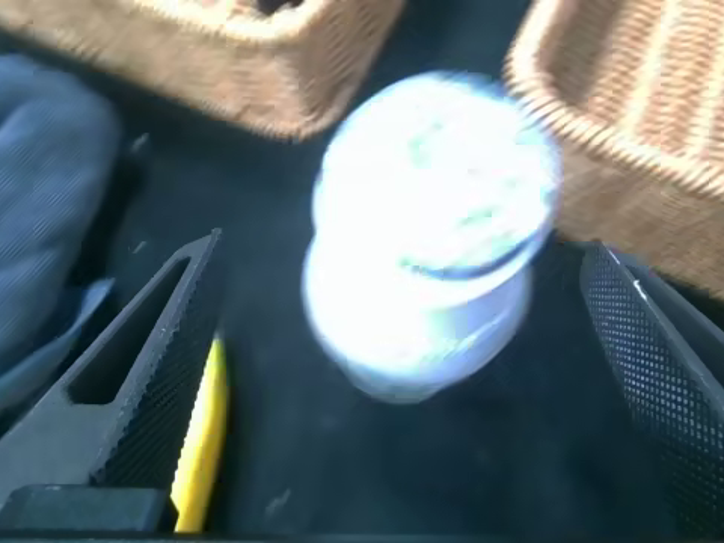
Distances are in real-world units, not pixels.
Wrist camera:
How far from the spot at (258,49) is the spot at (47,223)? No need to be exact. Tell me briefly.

My estimate is 10 centimetres.

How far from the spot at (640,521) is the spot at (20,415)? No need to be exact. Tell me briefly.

My estimate is 23 centimetres.

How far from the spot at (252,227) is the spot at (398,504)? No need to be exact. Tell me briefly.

My estimate is 13 centimetres.

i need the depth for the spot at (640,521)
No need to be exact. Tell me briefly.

18 centimetres from the camera.

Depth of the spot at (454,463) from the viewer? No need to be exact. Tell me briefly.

It's 19 centimetres away.

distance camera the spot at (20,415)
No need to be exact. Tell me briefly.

Roughly 18 centimetres.

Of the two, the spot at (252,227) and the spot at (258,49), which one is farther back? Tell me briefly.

Farther: the spot at (252,227)

